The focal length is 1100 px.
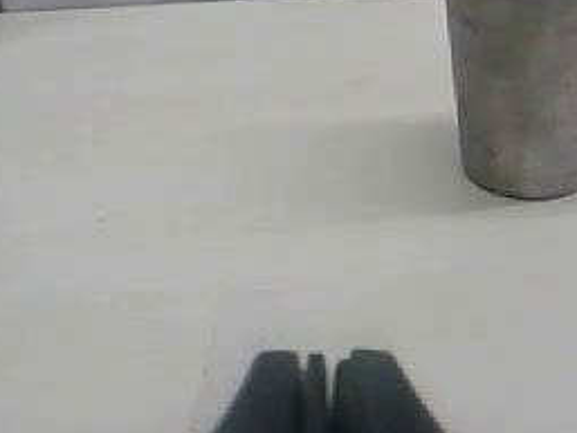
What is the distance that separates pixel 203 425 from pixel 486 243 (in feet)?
0.47

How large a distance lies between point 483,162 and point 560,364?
118mm

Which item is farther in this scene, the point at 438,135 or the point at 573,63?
the point at 438,135

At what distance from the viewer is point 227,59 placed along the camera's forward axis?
0.62 metres

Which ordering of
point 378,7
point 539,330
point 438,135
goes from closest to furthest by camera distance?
point 539,330, point 438,135, point 378,7

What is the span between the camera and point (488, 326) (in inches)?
16.10

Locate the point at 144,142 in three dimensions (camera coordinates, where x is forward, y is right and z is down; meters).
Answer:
(0.549, -0.071, -0.037)

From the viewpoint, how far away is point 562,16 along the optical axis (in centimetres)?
41.7

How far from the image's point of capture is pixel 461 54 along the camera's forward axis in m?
0.45

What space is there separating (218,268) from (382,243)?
6.9 centimetres

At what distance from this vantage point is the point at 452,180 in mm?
493

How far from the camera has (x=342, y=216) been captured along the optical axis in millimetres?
479

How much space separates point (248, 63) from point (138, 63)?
64mm

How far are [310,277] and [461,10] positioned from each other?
123mm

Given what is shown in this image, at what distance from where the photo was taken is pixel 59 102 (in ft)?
1.95

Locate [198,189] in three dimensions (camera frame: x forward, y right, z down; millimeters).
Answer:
(509, -41, -12)

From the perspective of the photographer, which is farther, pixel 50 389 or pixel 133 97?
pixel 133 97

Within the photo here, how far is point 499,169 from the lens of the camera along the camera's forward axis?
0.47 meters

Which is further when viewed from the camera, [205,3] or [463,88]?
[205,3]

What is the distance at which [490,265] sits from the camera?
0.44 m

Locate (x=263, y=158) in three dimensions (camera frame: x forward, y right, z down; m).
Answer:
(0.526, -0.012, -0.028)

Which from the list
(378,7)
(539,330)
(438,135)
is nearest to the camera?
(539,330)

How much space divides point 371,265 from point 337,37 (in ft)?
0.72
